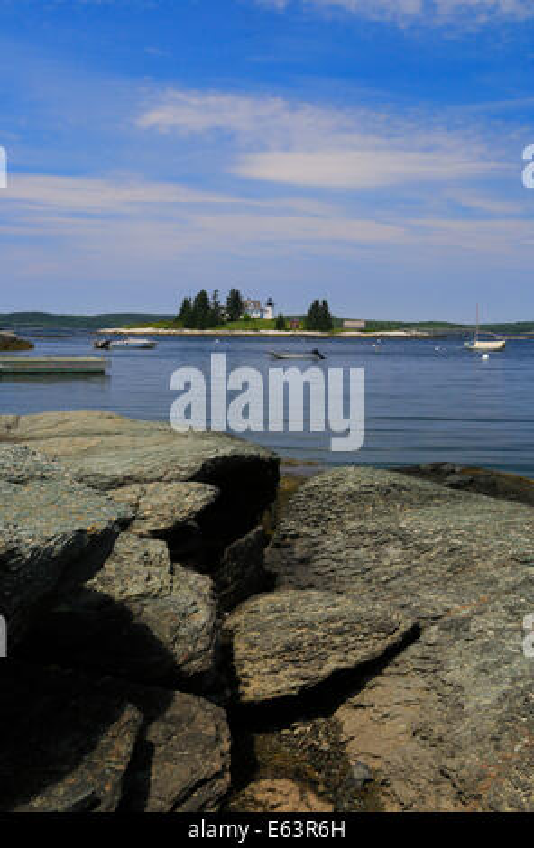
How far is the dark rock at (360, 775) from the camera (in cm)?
569.1
